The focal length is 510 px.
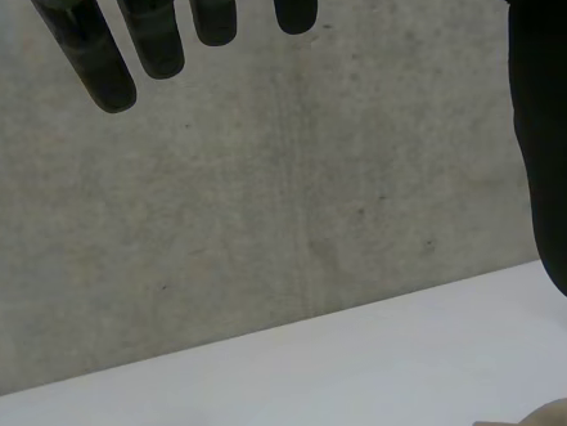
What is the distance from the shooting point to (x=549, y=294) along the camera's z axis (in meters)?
0.751

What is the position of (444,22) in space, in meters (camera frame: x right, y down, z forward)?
(0.240, -0.284, 0.743)

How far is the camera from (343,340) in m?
0.705

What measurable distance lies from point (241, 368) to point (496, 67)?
1.960 ft

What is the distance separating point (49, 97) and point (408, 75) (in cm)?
49.0

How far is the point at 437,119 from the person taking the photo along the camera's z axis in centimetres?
77.3

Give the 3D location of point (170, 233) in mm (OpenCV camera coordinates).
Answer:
(-156, 29, 711)

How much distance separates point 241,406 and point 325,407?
101 mm

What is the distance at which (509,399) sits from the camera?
526 millimetres

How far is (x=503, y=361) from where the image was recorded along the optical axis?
596 millimetres

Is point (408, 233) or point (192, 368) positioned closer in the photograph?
point (192, 368)

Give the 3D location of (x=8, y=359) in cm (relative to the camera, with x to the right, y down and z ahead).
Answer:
(-37.0, 19.8, 69.4)

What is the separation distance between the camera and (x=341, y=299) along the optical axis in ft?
2.614

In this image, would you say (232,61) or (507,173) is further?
(507,173)

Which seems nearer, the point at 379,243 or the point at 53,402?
the point at 53,402

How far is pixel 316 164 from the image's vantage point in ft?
2.433

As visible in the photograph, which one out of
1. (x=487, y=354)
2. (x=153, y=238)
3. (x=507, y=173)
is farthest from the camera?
(x=507, y=173)

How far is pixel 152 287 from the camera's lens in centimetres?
72.1

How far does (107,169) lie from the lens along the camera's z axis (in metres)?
0.674

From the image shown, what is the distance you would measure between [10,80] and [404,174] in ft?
1.796

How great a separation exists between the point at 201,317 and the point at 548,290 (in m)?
0.534

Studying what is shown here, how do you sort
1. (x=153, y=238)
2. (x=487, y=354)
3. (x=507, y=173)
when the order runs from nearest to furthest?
(x=487, y=354)
(x=153, y=238)
(x=507, y=173)

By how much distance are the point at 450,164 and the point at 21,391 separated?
2.328 ft
